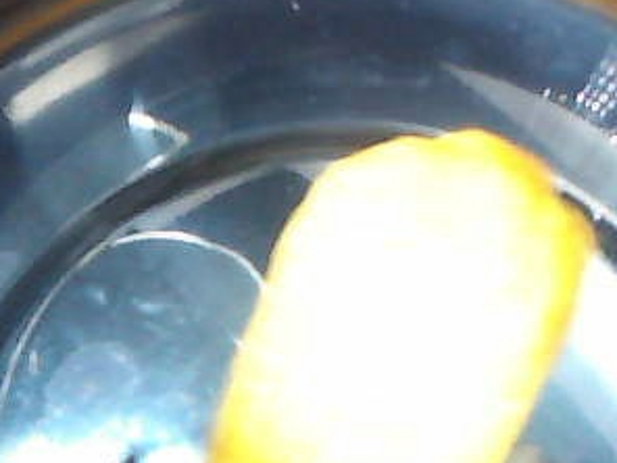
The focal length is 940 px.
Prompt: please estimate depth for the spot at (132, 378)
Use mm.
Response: About 166 millimeters

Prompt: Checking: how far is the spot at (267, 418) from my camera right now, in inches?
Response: About 4.3 inches

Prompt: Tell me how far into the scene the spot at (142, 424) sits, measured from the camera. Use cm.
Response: About 16.5 centimeters

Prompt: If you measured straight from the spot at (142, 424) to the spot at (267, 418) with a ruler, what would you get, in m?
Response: About 0.061 meters

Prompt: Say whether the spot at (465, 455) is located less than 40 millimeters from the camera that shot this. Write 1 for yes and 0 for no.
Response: 0

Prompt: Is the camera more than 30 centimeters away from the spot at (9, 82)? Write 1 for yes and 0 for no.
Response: 0

